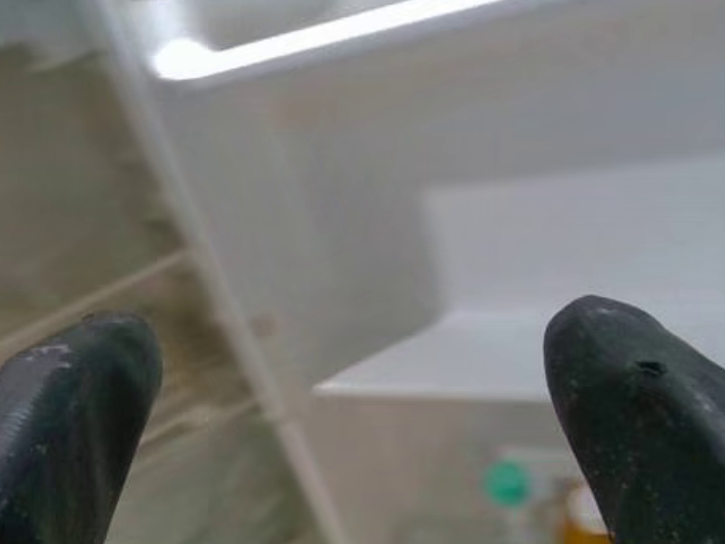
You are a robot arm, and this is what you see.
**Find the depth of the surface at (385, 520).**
505 mm.

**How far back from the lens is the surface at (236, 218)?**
368 mm.

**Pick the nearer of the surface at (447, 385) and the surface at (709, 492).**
The surface at (709, 492).

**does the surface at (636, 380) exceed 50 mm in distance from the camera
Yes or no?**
Yes.

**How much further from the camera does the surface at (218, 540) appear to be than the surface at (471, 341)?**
306 mm.

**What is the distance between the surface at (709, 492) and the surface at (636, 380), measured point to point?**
15 mm.

